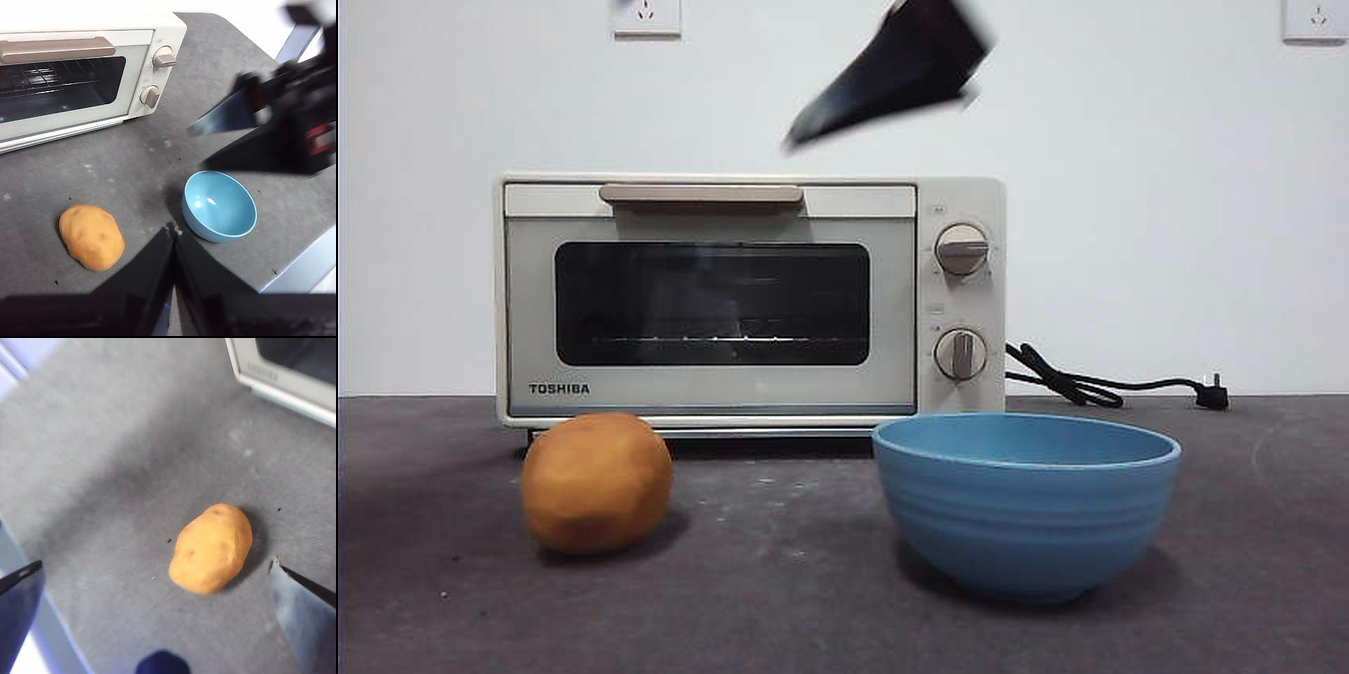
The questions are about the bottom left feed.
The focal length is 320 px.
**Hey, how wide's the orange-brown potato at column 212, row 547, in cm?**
It measures about 6.6 centimeters.

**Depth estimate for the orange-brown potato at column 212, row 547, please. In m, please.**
Maybe 0.285 meters.

